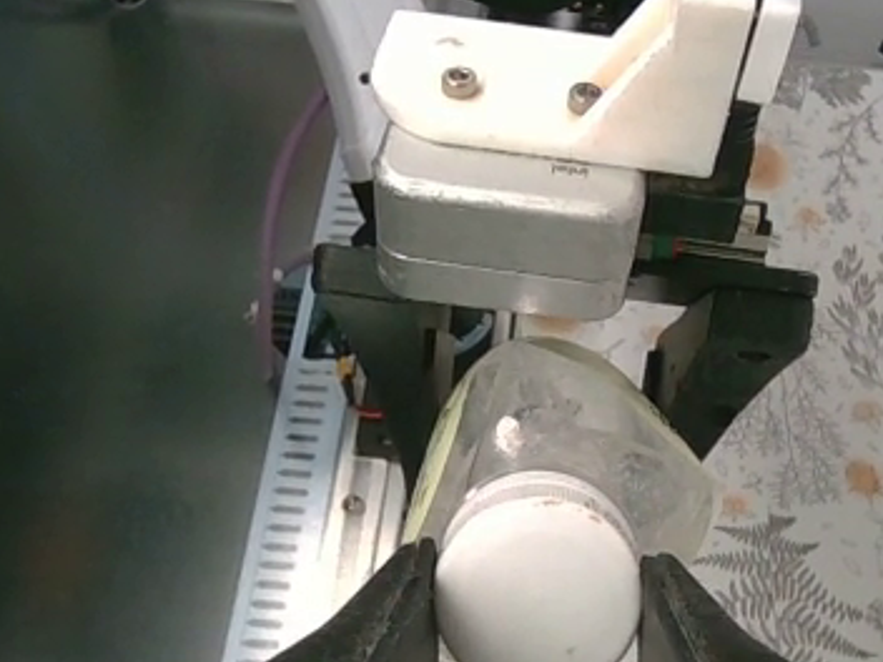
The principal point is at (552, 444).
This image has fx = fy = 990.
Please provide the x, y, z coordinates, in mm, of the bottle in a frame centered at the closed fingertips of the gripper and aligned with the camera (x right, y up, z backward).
(2, 14, 1)
